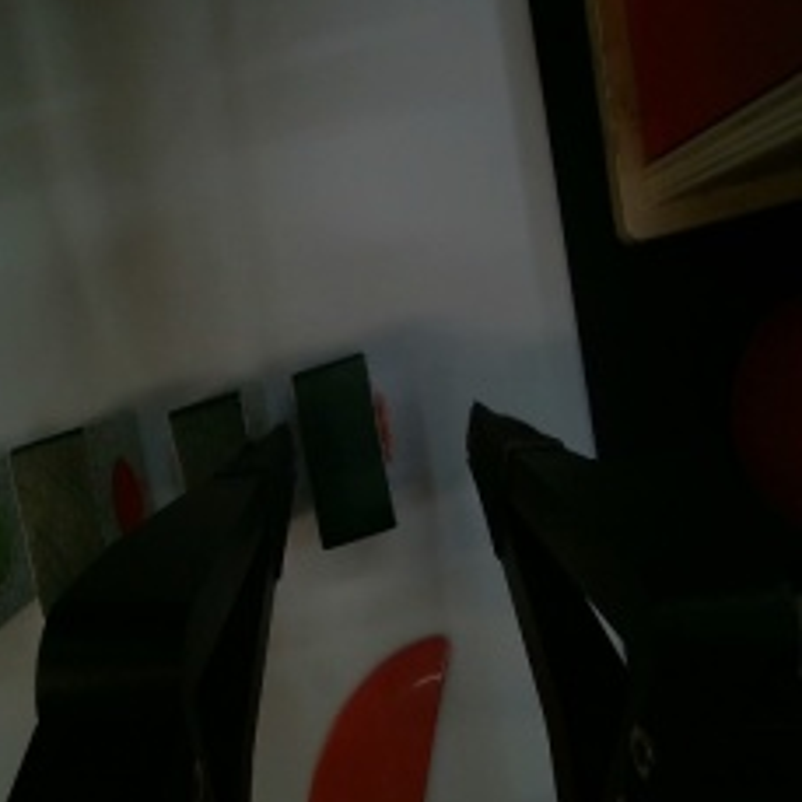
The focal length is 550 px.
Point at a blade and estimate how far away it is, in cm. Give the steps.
Pixel: (379, 737)
Edges: (335, 723), (432, 740)
Size in the image = sqrt((432 - 335)**2 + (740 - 723)**2) = 98 px
Real size ~ 3.3 cm
Distance from the camera = focal length * real size / size in the image = 550 * 3.3 / 98 = 18.5 cm
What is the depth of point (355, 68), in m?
0.177
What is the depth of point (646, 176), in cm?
16.5
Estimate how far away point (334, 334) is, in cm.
17.9
